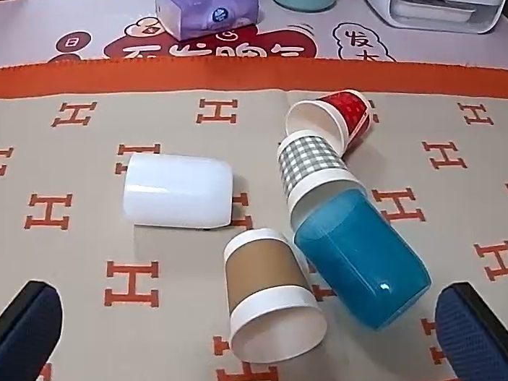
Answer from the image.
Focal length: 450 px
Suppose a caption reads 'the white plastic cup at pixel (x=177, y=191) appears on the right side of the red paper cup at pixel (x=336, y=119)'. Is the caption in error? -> yes
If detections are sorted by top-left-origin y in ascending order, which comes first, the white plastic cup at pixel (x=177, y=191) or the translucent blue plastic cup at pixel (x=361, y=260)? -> the white plastic cup
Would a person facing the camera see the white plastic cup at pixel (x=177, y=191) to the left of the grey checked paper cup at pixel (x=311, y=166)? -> no
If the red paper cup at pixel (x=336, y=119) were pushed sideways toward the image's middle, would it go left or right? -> left
